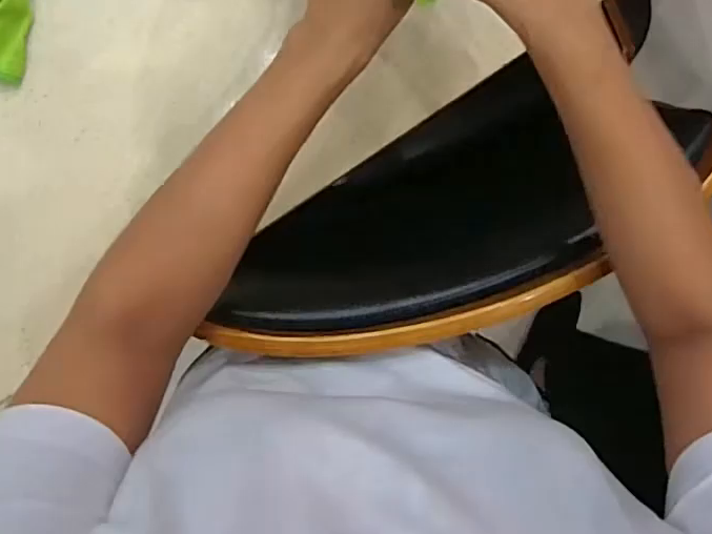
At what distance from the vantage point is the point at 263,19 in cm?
42.7

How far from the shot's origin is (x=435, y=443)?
271 millimetres

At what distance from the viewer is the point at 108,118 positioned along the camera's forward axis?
42.8 cm

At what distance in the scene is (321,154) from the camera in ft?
1.425

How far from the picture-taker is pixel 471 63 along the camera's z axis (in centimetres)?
43.4

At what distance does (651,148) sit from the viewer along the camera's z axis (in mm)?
289

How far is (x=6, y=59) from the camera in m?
0.409

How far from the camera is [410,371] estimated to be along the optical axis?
38.8cm
